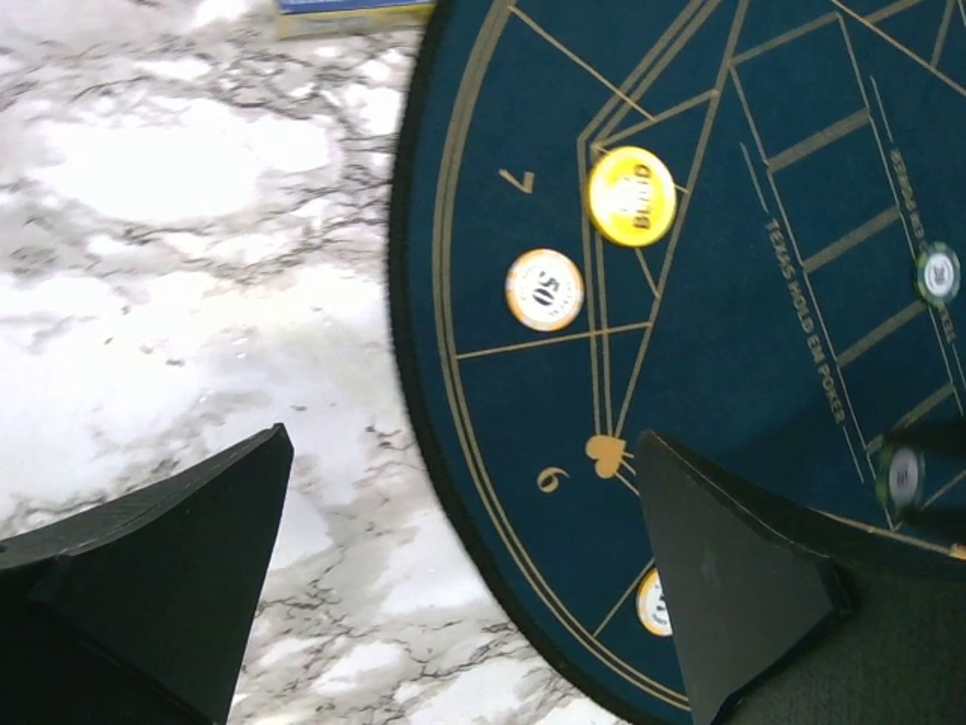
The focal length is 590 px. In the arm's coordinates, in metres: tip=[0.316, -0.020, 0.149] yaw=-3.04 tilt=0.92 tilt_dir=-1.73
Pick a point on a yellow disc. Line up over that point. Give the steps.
Yellow disc: at (631, 195)
Going straight down, the gripper lands at: (381, 409)
Gap right in the picture ≈ 0.127 m
Gap up in the picture ≈ 0.108 m
Picture right, in the arm's axes = (cos(yaw), sin(yaw)) = (cos(-3.04), sin(-3.04)) = (-0.995, -0.101)
Picture up, in the arm's axes = (-sin(yaw), cos(yaw)) = (0.101, -0.995)
Move = gap right * picture right + gap up * picture up = 0.127 * (-0.995, -0.101) + 0.108 * (0.101, -0.995) = (-0.115, -0.120) m
Target = tip + move = (0.316, -0.020) + (-0.115, -0.120) = (0.201, -0.140) m
Length of the move = sqrt((-0.115)^2 + (-0.120)^2) = 0.166 m
Lined up to begin with (within 0.02 m)? 0.166 >= 0.02, so no
